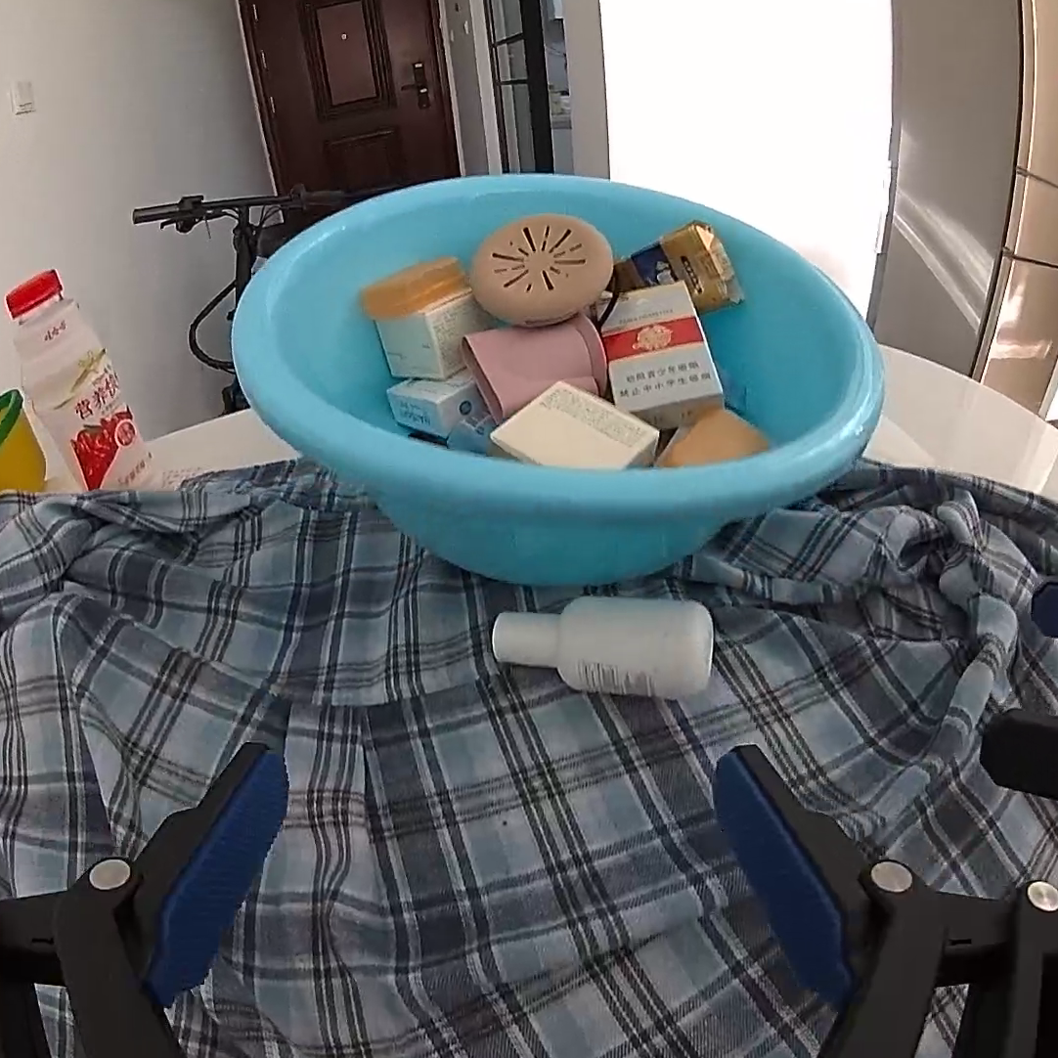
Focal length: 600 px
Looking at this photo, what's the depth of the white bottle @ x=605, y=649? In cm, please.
Looks like 23.0 centimeters.

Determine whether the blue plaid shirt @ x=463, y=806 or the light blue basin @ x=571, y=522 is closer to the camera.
The light blue basin sits closer.

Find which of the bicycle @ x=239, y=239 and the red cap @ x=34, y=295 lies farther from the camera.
I'd go with the bicycle.

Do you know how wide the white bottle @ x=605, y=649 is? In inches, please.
Around 1.5 inches, I'd say.

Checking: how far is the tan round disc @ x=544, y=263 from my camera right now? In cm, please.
Roughly 30.4 centimeters from the viewpoint.

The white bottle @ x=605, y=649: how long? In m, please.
My estimate is 0.093 meters.

